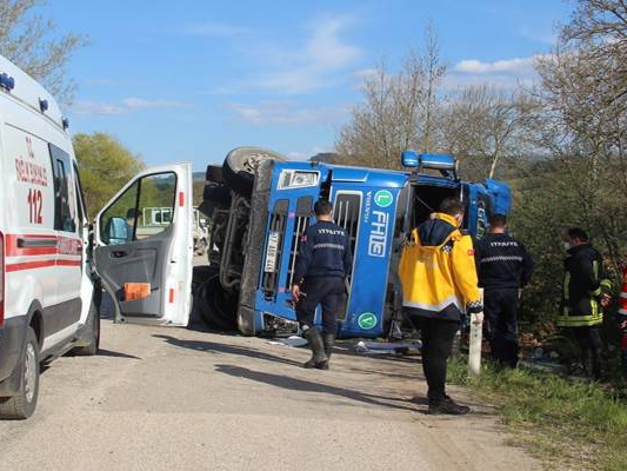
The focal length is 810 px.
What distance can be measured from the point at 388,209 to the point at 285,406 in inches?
168

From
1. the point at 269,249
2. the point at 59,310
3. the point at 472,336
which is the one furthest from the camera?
the point at 269,249

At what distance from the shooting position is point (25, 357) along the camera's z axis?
569cm

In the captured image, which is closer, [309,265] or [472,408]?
[472,408]

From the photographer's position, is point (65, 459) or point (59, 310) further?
point (59, 310)

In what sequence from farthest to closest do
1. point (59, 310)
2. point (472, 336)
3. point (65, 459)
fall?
1. point (472, 336)
2. point (59, 310)
3. point (65, 459)

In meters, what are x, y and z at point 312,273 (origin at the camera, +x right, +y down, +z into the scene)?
(-0.01, 0.42, 8.97)

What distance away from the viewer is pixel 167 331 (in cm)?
1213

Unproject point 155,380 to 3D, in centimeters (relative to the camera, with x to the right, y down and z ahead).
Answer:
(-153, 141, 785)

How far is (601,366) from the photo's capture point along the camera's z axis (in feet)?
30.3

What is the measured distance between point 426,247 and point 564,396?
2206mm

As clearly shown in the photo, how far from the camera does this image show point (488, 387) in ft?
27.0

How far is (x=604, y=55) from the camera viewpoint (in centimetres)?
910

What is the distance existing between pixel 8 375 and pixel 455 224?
12.3ft

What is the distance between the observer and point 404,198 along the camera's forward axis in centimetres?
1080

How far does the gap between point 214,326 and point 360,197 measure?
11.3 feet

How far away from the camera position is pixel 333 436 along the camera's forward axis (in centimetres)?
600

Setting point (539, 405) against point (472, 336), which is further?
point (472, 336)

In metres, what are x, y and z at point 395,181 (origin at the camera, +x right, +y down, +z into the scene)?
(1.08, -0.70, 10.70)

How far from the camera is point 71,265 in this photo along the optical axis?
24.1 ft

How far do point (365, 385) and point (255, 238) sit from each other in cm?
337

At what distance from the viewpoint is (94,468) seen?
5033 mm

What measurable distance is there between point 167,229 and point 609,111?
16.8 feet
